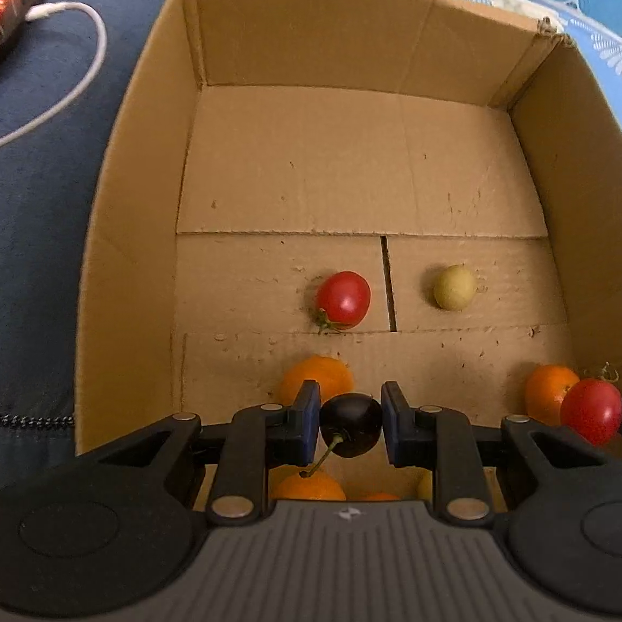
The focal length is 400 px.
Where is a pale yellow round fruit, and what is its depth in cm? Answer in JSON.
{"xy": [454, 289], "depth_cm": 23.9}
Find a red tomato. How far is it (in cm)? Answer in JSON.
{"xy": [592, 409], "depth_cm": 14.1}
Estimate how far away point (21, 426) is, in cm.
13.3
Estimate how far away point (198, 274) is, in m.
0.232
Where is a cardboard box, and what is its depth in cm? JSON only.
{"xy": [302, 129], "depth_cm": 27.5}
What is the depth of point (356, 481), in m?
0.211
